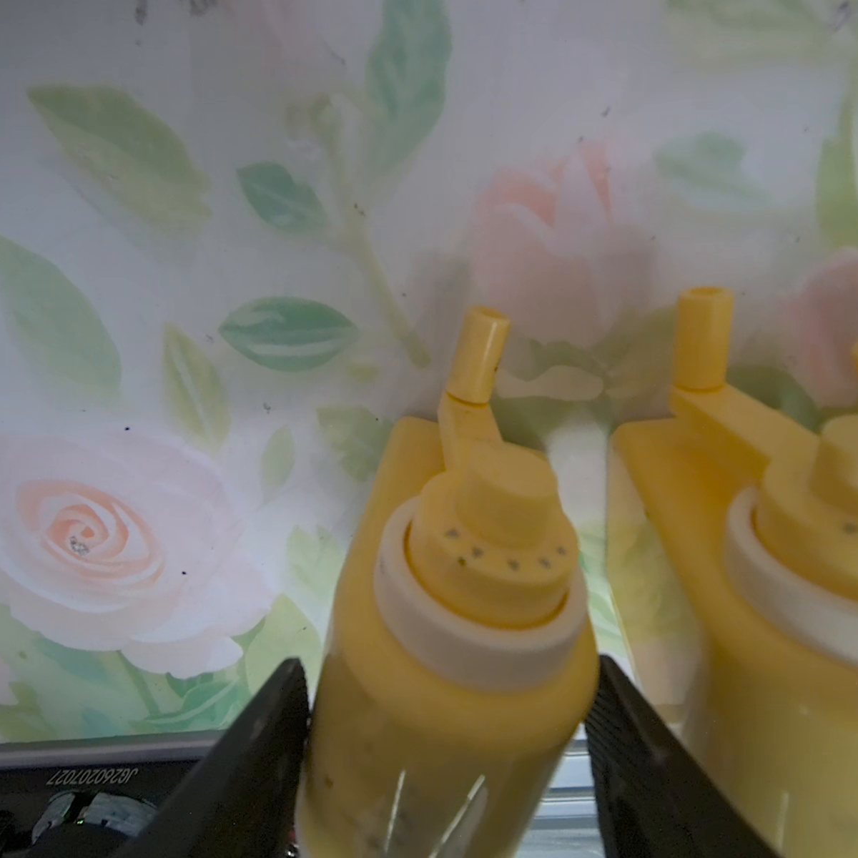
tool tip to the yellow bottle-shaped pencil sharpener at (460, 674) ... 0.03 m
